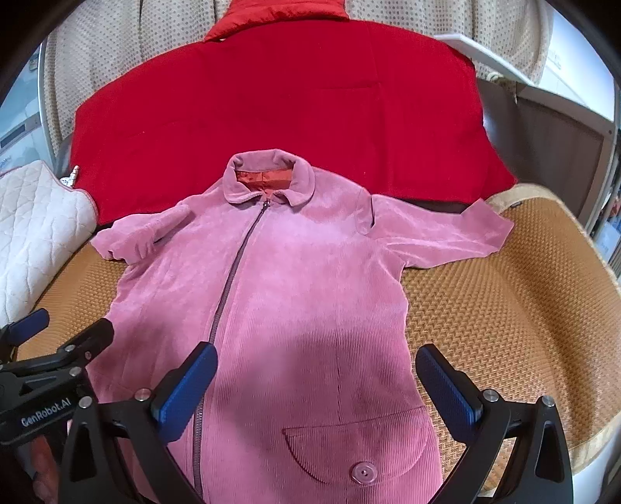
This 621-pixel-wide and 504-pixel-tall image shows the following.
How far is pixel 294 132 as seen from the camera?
0.43 meters

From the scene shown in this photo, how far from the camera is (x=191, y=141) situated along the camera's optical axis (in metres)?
0.42

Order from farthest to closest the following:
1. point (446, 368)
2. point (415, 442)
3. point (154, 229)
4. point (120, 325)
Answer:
point (154, 229)
point (120, 325)
point (415, 442)
point (446, 368)

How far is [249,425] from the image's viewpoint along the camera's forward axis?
15.8cm

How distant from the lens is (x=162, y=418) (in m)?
0.05

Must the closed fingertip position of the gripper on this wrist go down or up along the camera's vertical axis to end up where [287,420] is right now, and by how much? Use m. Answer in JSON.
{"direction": "down", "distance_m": 0.085}

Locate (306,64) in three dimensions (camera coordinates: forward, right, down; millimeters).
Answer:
(377, -12, -440)

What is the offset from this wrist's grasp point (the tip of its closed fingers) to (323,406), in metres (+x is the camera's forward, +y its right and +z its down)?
(0.045, 0.008, 0.076)

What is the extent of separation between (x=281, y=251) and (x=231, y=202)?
0.588 feet

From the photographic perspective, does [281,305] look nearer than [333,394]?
No

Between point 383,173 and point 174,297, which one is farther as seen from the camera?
point 383,173

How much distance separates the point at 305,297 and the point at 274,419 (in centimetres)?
13.6

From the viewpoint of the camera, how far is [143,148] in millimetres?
412

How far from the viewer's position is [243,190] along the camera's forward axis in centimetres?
41.4

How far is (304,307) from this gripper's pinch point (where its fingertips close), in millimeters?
125

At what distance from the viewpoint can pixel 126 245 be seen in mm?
292

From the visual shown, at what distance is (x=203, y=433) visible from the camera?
0.480ft

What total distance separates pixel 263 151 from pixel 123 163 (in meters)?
0.38

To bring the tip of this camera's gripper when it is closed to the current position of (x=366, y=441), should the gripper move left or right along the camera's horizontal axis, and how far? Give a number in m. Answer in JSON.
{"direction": "right", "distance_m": 0.040}

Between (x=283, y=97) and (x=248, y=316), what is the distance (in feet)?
1.43

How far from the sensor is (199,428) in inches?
5.84

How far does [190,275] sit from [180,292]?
0.03 m

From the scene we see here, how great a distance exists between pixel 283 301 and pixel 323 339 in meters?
0.06

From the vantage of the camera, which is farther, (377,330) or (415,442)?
(377,330)

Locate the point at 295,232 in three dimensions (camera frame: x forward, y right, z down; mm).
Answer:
(348, -25, -53)

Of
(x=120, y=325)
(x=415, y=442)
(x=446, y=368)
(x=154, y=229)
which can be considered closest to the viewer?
(x=446, y=368)

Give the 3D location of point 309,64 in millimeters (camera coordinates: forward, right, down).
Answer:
(377, -5, -440)
